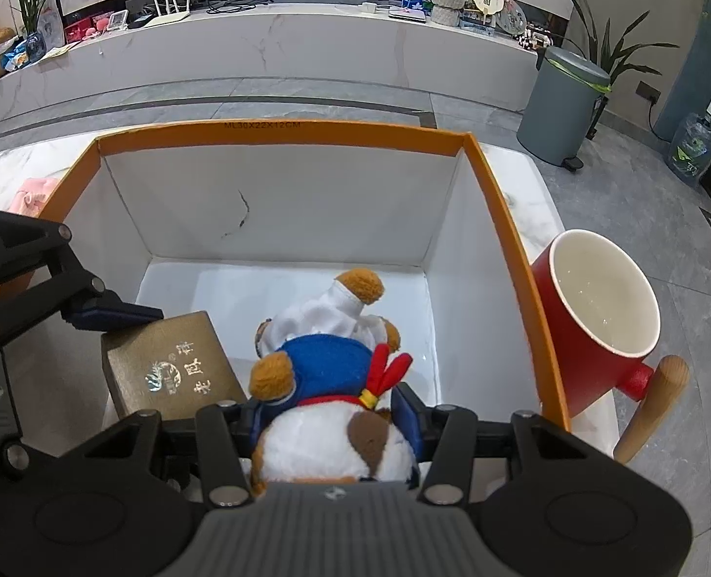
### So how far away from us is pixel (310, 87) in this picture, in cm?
It's about 126.2 centimeters away.

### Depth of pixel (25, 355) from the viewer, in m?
0.112 meters, roughly.

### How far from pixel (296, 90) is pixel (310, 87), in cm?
Just about 5.9 centimeters.

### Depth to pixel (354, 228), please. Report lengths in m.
Around 0.224 meters.

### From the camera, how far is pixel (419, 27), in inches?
I'd say 43.2 inches.

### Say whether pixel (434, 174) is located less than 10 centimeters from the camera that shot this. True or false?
false

